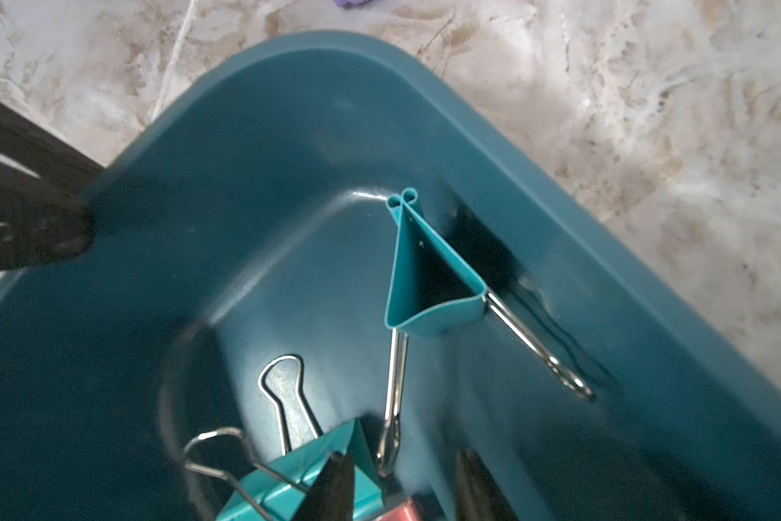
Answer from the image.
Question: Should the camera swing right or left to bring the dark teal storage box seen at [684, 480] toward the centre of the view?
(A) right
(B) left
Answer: (A)

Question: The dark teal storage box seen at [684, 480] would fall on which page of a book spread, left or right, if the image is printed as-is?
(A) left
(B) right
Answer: (B)

